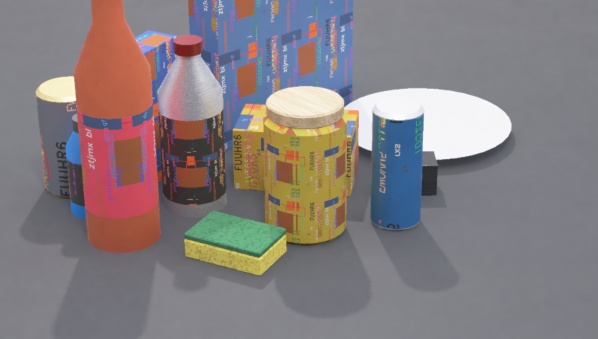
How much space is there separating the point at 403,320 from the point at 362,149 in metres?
0.378

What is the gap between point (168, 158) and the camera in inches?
55.59

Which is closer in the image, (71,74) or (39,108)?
(39,108)

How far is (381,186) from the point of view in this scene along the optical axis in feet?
4.526

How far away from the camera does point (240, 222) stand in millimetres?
1364

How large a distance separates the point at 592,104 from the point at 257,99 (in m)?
0.438

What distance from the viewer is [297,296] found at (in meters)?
1.285

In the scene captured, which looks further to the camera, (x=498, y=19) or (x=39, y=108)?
(x=498, y=19)

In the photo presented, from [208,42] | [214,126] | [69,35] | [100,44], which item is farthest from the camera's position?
[69,35]

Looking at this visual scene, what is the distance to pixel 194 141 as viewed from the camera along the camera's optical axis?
1.393m

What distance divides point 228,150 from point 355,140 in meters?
0.173

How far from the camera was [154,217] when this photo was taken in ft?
4.495

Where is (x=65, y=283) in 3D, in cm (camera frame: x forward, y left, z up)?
(131.0, 23.0, -11.2)

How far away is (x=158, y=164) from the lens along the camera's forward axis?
4.923ft

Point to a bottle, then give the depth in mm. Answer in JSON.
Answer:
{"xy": [192, 133], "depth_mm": 1388}

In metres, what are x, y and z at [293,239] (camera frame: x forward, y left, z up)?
(1.367, 0.006, -0.072)

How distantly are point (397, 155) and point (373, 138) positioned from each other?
32 millimetres

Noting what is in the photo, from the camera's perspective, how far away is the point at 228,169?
5.040ft

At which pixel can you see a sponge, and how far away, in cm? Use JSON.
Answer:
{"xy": [235, 243], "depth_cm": 132.4}
